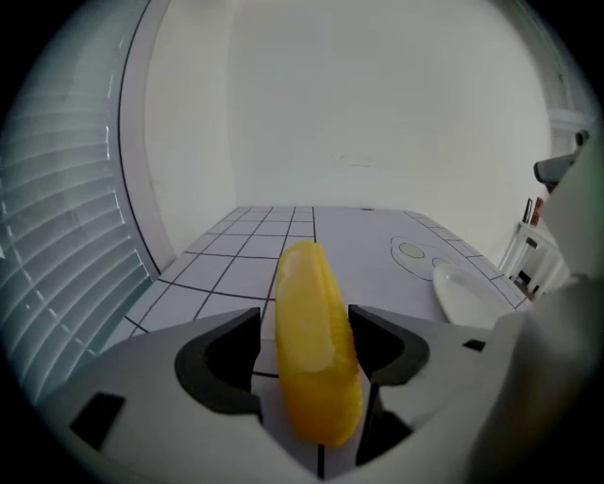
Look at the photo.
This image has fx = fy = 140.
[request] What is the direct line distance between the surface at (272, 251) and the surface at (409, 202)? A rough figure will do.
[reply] Approximately 18in.
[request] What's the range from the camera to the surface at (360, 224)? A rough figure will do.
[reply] Approximately 12in.
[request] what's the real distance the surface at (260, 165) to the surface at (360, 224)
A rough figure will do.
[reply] Approximately 12in.
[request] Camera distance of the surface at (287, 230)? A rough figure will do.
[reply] Approximately 11in.
